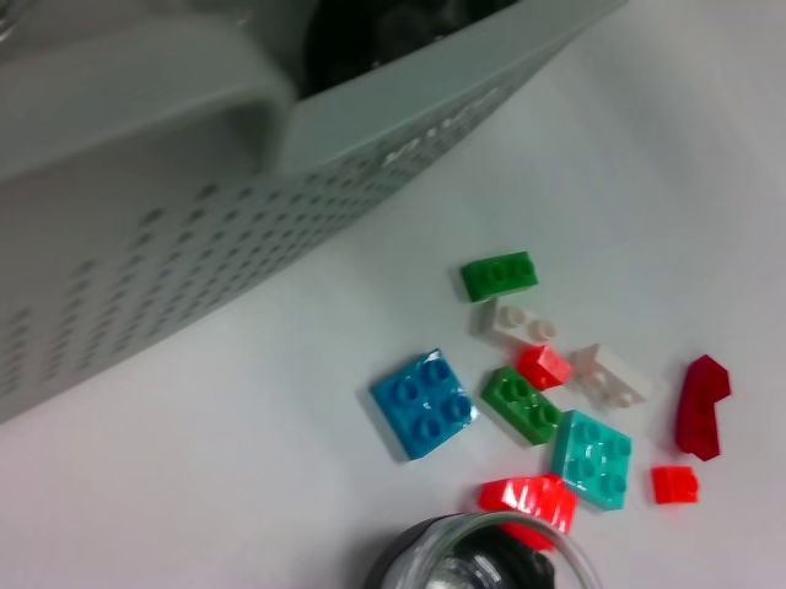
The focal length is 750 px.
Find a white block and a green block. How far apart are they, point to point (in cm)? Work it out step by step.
White block: pixel (604, 374), depth ~ 31.8 cm
Green block: pixel (509, 393), depth ~ 29.3 cm
Offset across the image ~ 4.5 cm
Depth offset = 31.8 - 29.3 = 2.5 cm
Distance = sqrt(offset across the image**2 + depth offset**2) = sqrt(4.5**2 + 2.5**2) = 5.1 cm
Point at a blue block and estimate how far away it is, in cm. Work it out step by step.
Location: (426, 408)
Opposite edges: (403, 369), (446, 439)
Apparent size = sqrt((446 - 403)**2 + (439 - 369)**2) = 82 px
True size ~ 3.0 cm
Distance = focal length * true size / apparent size = 750 * 3.0 / 82 = 27.4 cm
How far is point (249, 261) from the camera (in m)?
0.202
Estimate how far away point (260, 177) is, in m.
0.130
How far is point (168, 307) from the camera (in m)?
0.194
